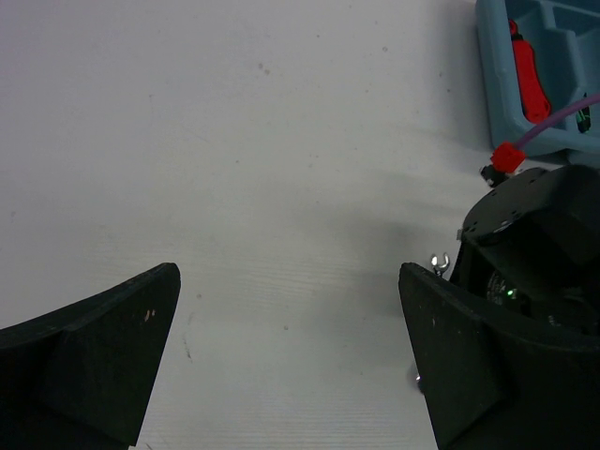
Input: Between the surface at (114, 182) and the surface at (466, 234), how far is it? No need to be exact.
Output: 33 cm.
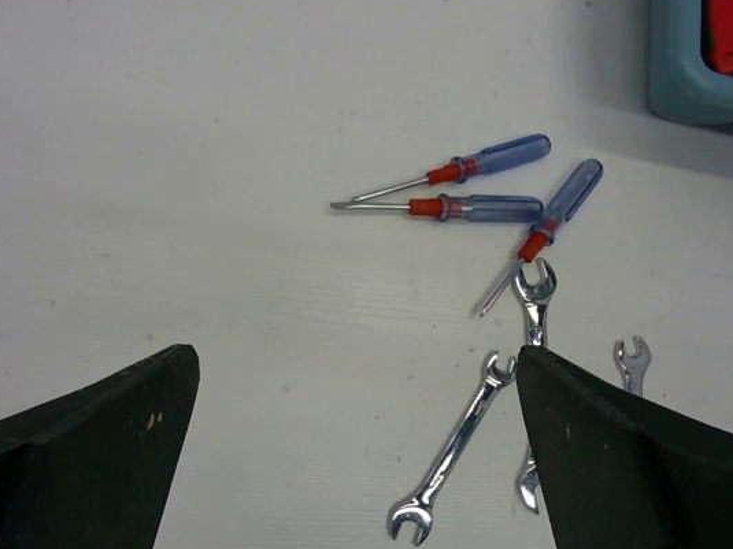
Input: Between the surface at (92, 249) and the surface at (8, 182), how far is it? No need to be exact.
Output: 7 cm.
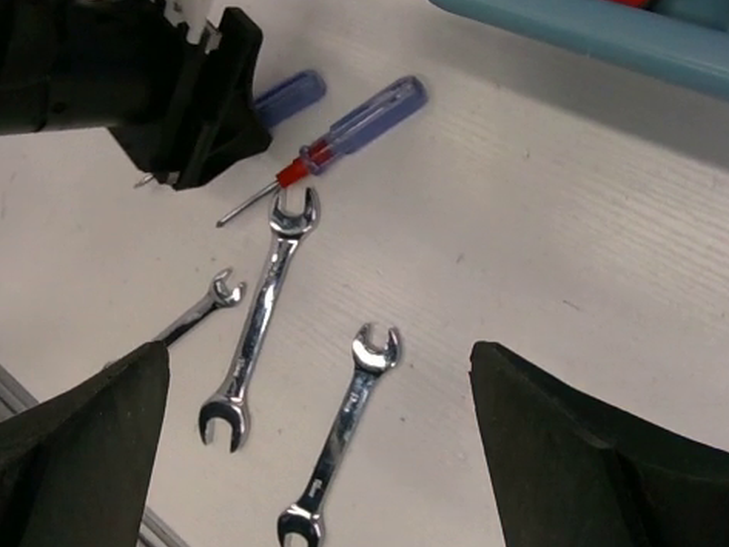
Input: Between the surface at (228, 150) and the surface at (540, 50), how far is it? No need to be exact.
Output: 18 cm.
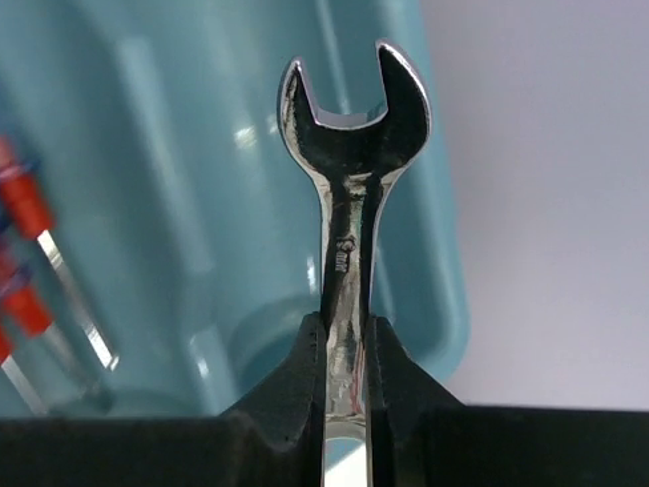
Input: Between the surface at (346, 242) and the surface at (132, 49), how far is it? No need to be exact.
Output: 12 cm.
